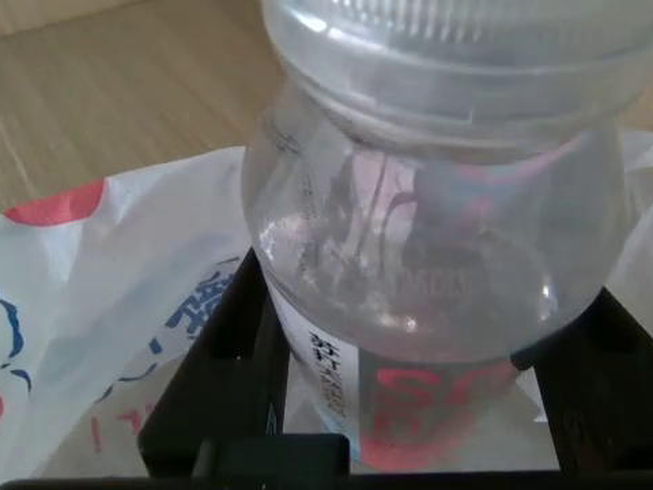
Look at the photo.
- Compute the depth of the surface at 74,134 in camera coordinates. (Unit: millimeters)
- 288 millimeters.
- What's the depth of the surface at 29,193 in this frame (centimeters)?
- 25.9 centimeters.
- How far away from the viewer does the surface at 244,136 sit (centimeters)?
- 29.2 centimeters.
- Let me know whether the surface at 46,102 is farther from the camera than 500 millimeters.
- No.
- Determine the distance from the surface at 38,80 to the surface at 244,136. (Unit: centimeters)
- 15.2 centimeters.
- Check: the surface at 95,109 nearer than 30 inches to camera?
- Yes.
